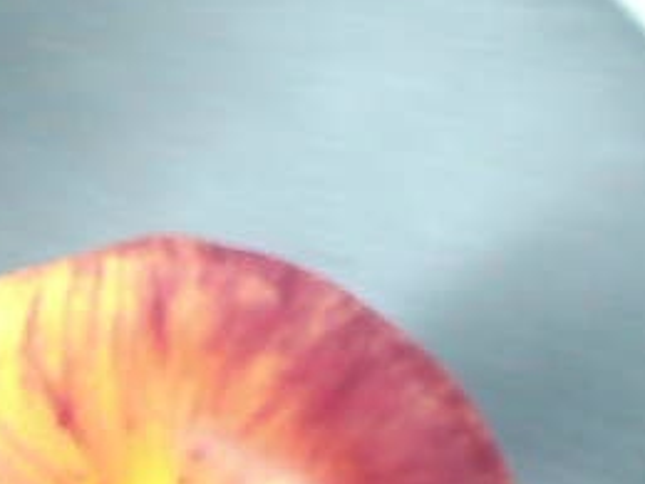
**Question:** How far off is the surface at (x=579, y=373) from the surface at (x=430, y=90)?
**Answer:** It comes to 103 mm.

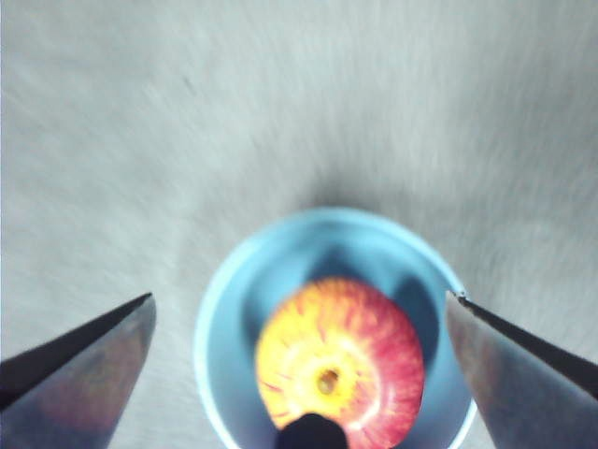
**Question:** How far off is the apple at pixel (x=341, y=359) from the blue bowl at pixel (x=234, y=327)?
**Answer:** It comes to 63 mm.

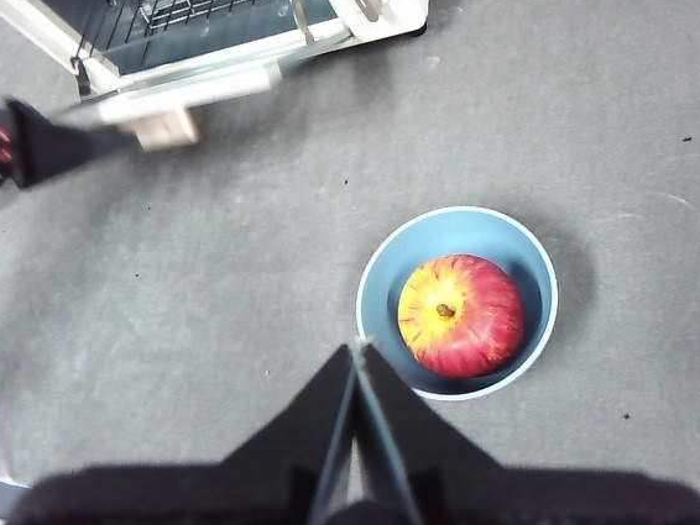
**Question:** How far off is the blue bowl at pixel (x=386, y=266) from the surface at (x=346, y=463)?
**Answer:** It comes to 268 mm.

